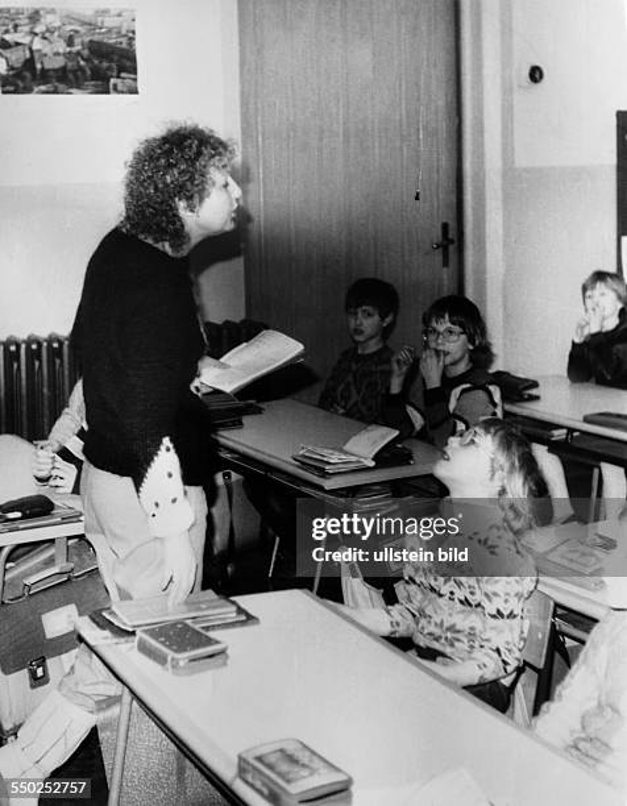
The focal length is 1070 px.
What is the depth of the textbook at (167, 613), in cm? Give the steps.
Endpoints: (107, 618), (234, 603)
Real span ≈ 21.5 cm
Span in the image = √((234 - 107)² + (618 - 603)²) = 128 px
Depth = focal length × real span / span in the image = 1070 × 21.5 / 128 = 179.7 cm
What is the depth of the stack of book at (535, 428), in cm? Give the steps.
Endpoints: (503, 417), (567, 434)
Real span ≈ 21.8 cm
Span in the image = √((567 - 503)² + (434 - 417)²) = 66 px
Depth = focal length × real span / span in the image = 1070 × 21.8 / 66 = 353.4 cm
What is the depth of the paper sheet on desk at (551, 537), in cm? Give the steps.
Endpoints: (524, 546), (587, 525)
Real span ≈ 14.3 cm
Span in the image = √((587 - 524)² + (546 - 525)²) = 66 px
Depth = focal length × real span / span in the image = 1070 × 14.3 / 66 = 231.8 cm
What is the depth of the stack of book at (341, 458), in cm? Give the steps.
Endpoints: (297, 461), (398, 431)
Real span ≈ 29.4 cm
Span in the image = √((398 - 297)² + (461 - 431)²) = 105 px
Depth = focal length × real span / span in the image = 1070 × 29.4 / 105 = 299.6 cm
